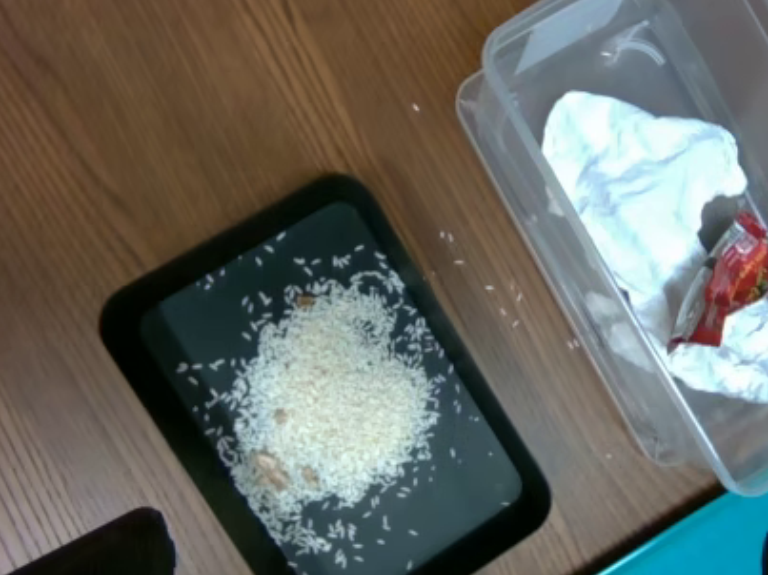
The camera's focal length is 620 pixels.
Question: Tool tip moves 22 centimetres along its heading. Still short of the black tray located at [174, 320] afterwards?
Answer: Yep.

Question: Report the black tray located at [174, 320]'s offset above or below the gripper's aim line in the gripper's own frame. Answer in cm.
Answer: Down by 10.4 centimetres.

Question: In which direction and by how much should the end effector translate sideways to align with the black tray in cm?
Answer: Left by 19.8 centimetres.

